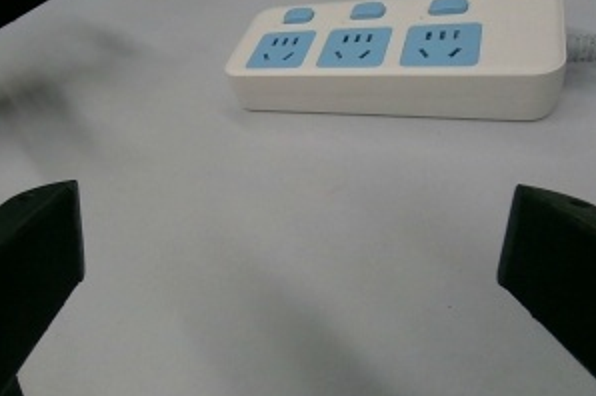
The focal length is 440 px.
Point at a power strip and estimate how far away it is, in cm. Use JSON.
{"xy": [453, 57], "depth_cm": 19.5}
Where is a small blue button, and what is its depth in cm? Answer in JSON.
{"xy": [453, 5], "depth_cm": 21.5}
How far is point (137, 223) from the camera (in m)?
0.24
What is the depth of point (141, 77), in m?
0.34
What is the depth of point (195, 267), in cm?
20.5
